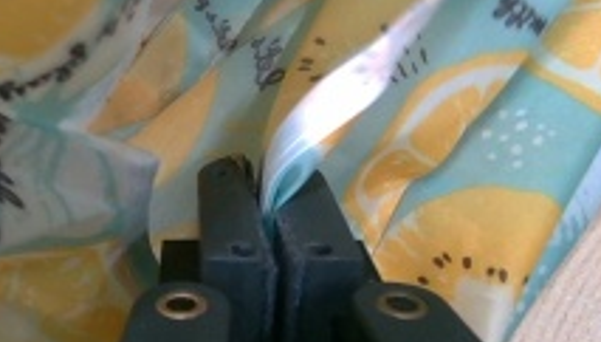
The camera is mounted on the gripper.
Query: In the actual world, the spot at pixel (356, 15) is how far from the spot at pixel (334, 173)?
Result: 1.0 inches.
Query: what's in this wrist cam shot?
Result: A dark two-jaw gripper is at a shiny white strip, with teal fruit-print fabric filling most of the view.
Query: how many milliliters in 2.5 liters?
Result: 2.5 liters is 2500 milliliters.
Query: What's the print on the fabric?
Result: It has yellow-orange citrus slices and dark scribbly marks on a teal background.
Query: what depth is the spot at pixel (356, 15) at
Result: 4.0 inches.
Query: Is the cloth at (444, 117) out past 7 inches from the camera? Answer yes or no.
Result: No.
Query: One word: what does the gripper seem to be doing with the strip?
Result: Grasping
